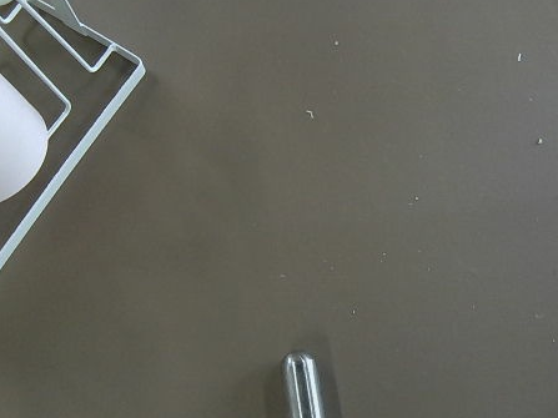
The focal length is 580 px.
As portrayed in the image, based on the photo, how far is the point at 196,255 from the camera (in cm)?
40.9

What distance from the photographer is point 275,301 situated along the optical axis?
40.4 centimetres

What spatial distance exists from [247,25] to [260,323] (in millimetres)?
227

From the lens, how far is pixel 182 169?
0.422 m

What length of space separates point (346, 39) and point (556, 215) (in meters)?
0.208

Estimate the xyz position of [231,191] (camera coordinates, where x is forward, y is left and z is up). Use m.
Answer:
(0.420, 0.034, 0.013)

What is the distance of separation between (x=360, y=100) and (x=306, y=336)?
0.590ft

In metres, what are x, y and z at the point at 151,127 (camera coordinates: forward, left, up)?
(0.428, 0.093, 0.060)

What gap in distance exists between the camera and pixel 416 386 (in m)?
0.395

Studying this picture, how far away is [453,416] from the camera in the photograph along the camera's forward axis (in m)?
0.392

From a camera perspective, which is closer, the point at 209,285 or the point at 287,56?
the point at 209,285

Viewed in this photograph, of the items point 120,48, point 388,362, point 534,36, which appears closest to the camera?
point 388,362

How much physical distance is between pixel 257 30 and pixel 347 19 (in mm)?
72

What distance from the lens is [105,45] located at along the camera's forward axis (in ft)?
1.437

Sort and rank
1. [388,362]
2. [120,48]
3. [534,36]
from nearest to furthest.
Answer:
[388,362], [120,48], [534,36]

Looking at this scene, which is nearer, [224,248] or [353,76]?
[224,248]

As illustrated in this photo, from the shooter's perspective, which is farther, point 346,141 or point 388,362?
point 346,141

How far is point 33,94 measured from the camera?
427mm

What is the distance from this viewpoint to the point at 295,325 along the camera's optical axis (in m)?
0.401

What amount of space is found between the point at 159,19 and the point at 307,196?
181 millimetres

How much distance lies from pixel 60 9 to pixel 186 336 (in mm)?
248

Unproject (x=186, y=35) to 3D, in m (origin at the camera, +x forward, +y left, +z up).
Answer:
(0.445, 0.071, 0.134)

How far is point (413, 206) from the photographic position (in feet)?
1.386
